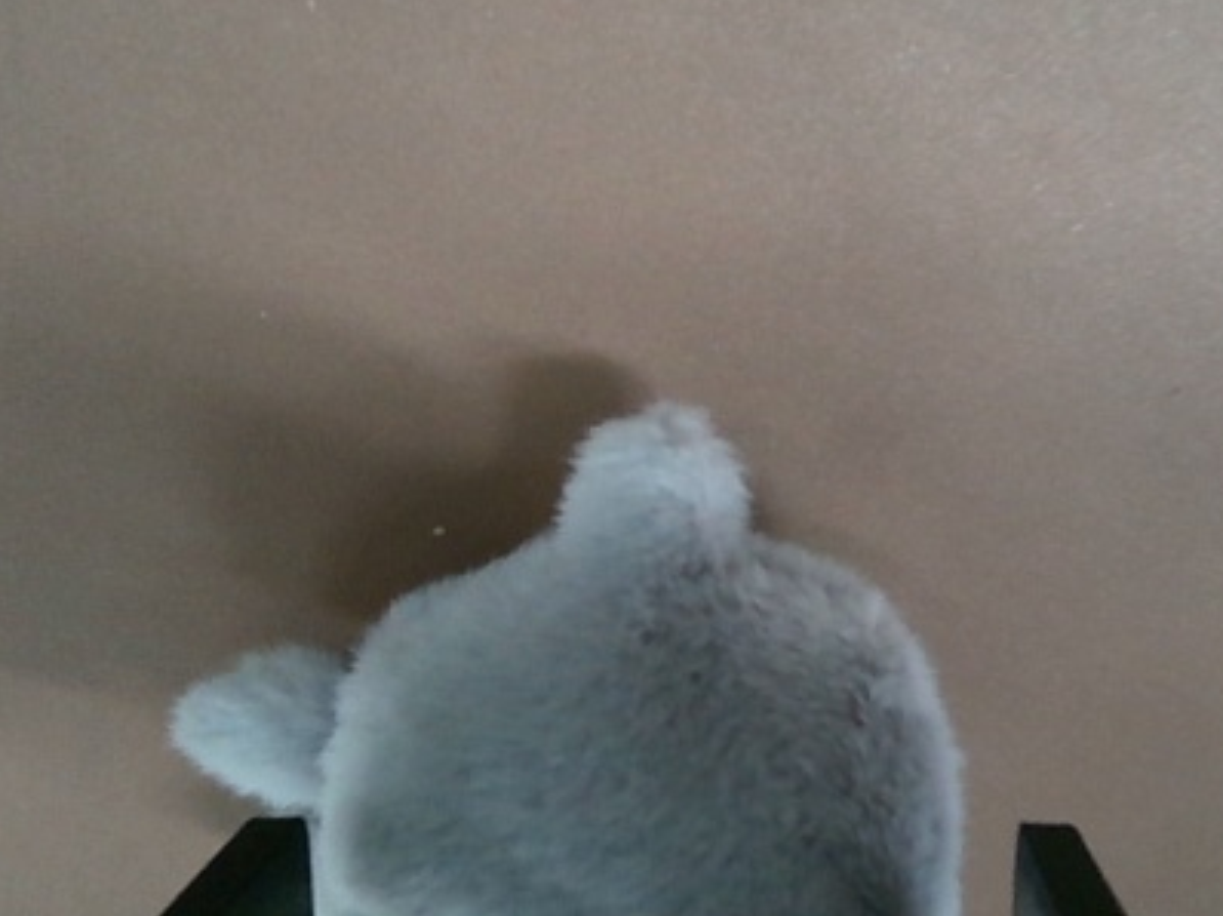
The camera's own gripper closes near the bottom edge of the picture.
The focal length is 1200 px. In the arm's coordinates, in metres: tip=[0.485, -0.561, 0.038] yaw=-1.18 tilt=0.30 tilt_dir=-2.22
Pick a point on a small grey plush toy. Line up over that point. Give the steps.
Small grey plush toy: at (628, 779)
Where the gripper would land: (663, 890)
Error right in the picture ≈ -0.004 m
Error up in the picture ≈ 0.027 m
Picture right, in the arm's axes = (cos(yaw), sin(yaw)) = (cos(-1.18), sin(-1.18)) = (0.381, -0.925)
Picture up, in the arm's axes = (-sin(yaw), cos(yaw)) = (0.925, 0.381)
Move = error right × picture right + error up × picture up = -0.004 × (0.381, -0.925) + 0.027 × (0.925, 0.381) = (0.023, 0.014) m
New position = tip + move = (0.485, -0.561) + (0.023, 0.014) = (0.508, -0.547) m
Distance to move = √(0.023² + 0.014²) = 0.027 m
Lined up already (within 0.02 m)? 0.027 ≥ 0.02, so no
